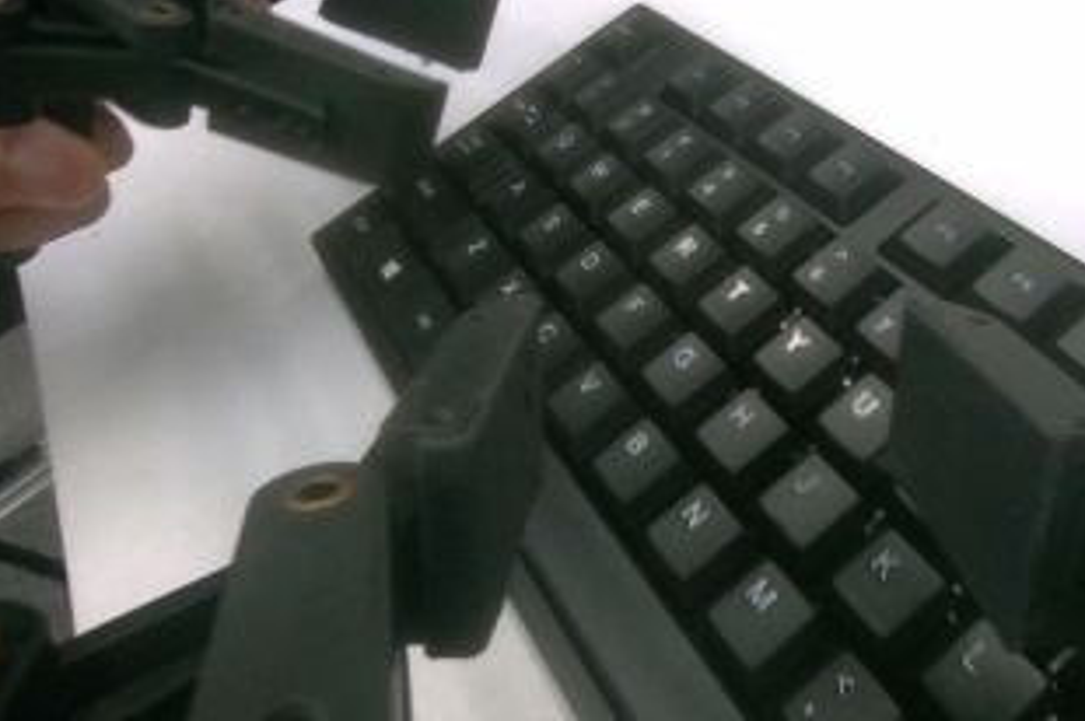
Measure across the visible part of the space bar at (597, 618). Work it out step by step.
Physical span ≈ 1.6 cm
Edge pixels: (571, 637), (645, 584)
Apparent span = √((645 − 571)² + (637 − 584)²) = 91 px
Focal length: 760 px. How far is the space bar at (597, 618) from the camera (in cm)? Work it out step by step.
Distance = focal length × physical span ÷ apparent span = 760 × 1.6 ÷ 91 = 13.4 cm
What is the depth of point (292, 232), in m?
0.253
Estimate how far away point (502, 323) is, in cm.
9.1
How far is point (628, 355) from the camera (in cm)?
16.5
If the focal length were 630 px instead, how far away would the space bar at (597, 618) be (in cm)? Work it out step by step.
Distance = focal length × physical span ÷ apparent span = 630 × 1.6 ÷ 91 = 11.1 cm
